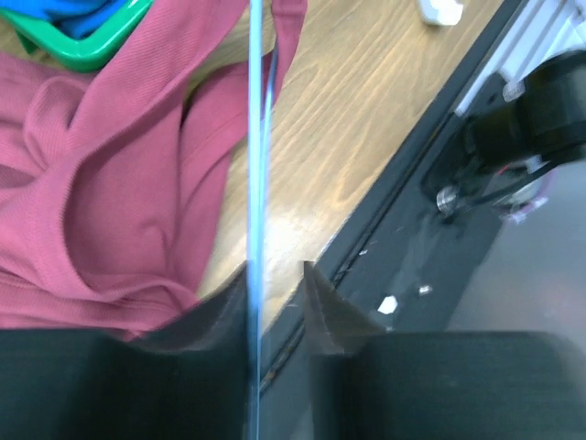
Operator: Which sideways direction, as seen in the image, moves the gripper away from the bright blue garment at 78,17?
Options: left | right
Robot: right
Operator: So in this frame, is the green tray at 88,54 off to the left or the right of the gripper?
Options: right | left
Robot: left
